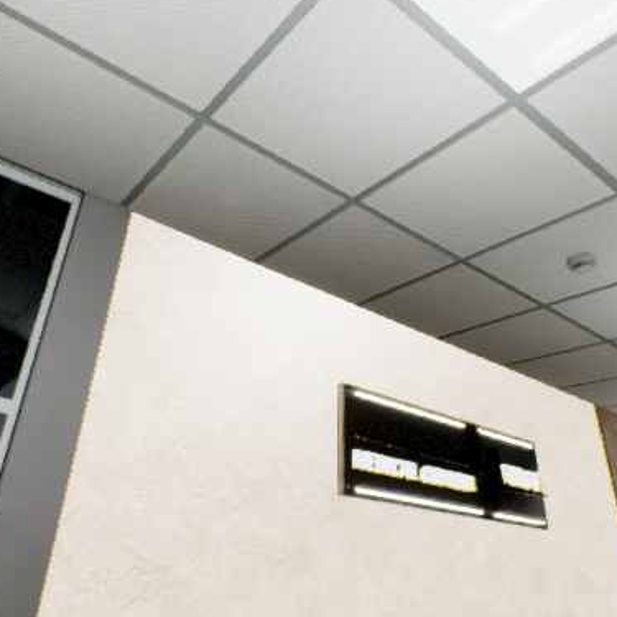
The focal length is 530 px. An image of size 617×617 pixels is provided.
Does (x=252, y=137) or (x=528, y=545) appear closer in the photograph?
(x=252, y=137)

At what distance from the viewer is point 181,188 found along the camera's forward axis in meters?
2.93

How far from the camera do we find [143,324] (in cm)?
302

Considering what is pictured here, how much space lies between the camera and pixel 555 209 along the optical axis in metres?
3.04

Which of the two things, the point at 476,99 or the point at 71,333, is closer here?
the point at 476,99

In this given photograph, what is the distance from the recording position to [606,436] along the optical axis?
21.1 ft

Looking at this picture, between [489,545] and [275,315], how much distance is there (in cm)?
258

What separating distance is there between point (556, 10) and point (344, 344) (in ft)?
8.64

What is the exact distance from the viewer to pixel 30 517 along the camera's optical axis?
2.35 meters

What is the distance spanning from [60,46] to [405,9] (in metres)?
1.41

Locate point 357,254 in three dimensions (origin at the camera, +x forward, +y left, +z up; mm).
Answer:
(3548, -318, 377)

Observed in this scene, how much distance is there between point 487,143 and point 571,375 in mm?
3817

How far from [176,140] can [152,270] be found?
2.93 ft

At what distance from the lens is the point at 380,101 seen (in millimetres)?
2320

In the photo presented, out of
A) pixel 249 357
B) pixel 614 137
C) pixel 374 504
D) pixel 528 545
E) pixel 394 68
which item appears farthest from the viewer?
pixel 528 545

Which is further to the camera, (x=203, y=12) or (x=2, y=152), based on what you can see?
(x=2, y=152)

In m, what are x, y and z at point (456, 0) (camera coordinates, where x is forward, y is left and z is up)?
(1.88, -0.53, 1.13)

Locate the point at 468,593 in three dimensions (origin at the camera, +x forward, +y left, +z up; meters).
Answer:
(4.16, -1.14, -2.06)

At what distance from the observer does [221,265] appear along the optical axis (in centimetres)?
352

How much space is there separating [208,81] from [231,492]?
7.31 feet

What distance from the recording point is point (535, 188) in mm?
2873

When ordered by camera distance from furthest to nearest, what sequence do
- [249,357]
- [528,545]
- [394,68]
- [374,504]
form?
[528,545]
[374,504]
[249,357]
[394,68]

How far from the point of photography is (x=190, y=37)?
2013 millimetres
